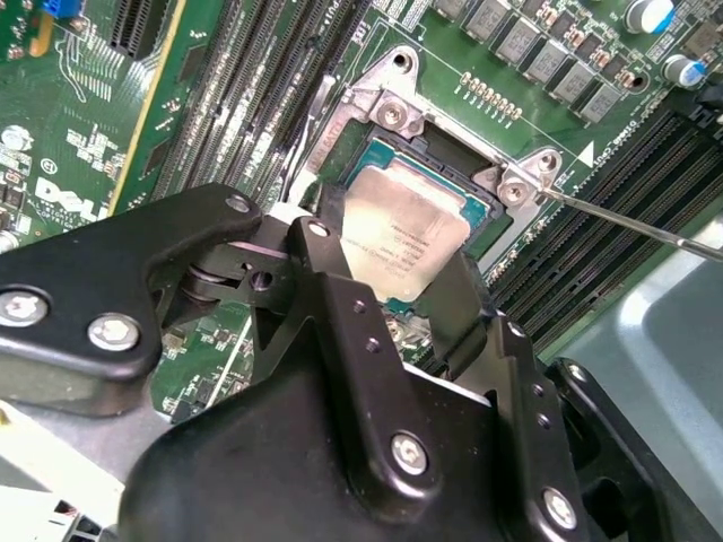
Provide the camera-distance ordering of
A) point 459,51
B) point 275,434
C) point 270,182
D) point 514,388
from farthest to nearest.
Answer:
point 270,182, point 459,51, point 514,388, point 275,434

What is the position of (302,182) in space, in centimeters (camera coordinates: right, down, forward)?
(-1.9, -2.8, 14.7)

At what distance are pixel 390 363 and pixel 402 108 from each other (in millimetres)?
81

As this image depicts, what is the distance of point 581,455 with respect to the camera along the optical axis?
101mm

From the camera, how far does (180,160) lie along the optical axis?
142 millimetres

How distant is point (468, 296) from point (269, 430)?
8.7cm

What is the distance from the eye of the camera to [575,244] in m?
0.16

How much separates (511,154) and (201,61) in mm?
96

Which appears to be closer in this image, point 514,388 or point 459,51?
point 514,388

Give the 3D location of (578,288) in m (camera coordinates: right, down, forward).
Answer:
(0.082, 0.007, 0.168)

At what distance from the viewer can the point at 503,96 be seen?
0.433 ft

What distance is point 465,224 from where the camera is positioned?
146mm

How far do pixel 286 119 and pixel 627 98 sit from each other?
0.10m

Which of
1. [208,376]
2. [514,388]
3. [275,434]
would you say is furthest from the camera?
[208,376]

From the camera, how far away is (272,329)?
4.27 inches

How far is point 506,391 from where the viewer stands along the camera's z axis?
0.301 feet

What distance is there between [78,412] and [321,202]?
85mm

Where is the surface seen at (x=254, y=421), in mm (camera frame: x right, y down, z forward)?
(-14, 21, 62)

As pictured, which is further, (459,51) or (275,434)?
(459,51)

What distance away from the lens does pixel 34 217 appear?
158mm

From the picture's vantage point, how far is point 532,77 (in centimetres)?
12.6

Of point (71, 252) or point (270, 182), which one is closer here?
point (71, 252)

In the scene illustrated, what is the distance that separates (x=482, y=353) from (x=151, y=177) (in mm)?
111
